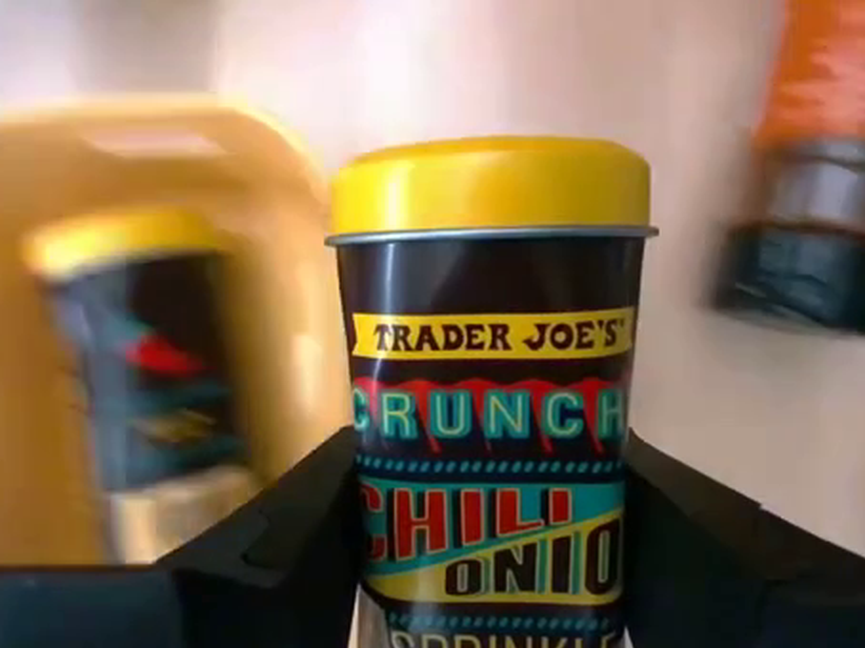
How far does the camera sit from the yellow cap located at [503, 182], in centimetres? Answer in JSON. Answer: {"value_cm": 7.4}
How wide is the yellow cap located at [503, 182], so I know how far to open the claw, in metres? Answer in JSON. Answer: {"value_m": 0.011}
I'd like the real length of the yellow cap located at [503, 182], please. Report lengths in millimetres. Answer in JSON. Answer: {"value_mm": 42}
